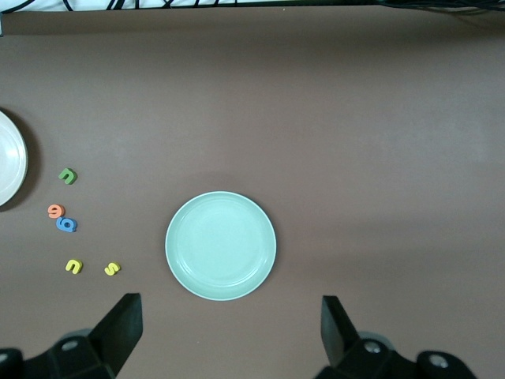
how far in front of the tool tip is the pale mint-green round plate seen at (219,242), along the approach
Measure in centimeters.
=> about 39.6 centimeters
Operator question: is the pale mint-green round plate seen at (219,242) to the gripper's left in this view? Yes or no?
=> yes
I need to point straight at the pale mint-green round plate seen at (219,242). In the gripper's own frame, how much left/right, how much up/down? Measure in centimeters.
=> 5.0 centimeters to the left, then 8.3 centimeters down
